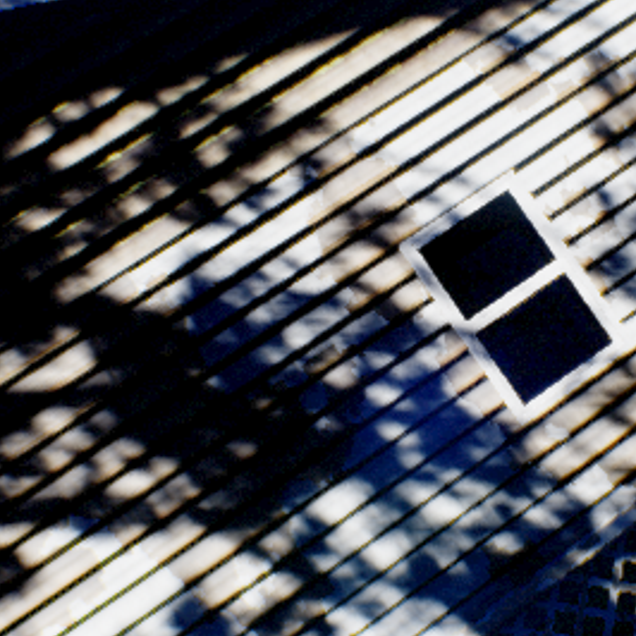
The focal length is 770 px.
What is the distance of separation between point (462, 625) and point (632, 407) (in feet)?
6.38

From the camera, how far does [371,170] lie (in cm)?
569

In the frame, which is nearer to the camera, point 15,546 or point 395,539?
point 395,539

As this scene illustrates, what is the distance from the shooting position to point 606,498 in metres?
5.27

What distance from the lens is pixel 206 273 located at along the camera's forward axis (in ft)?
19.1

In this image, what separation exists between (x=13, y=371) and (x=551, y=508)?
391 centimetres

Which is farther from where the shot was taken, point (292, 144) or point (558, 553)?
point (292, 144)

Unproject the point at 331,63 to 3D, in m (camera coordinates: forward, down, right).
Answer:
(5.79, -1.93, 0.12)

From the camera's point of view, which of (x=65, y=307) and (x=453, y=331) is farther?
(x=65, y=307)

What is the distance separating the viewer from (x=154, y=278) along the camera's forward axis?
587cm

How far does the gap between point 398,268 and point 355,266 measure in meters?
0.31

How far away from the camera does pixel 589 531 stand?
208 inches

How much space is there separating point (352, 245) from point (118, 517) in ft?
8.14

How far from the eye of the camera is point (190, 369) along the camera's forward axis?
5.78 metres

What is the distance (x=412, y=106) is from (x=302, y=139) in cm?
86

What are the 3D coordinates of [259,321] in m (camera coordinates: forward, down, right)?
(5.73, 0.01, -0.38)

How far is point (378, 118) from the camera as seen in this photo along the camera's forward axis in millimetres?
5707

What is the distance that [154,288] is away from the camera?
586 centimetres

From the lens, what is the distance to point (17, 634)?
5831mm

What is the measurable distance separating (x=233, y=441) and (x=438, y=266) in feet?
30.2

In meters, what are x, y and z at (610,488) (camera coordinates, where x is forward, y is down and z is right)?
(5.27, 1.23, 2.11)
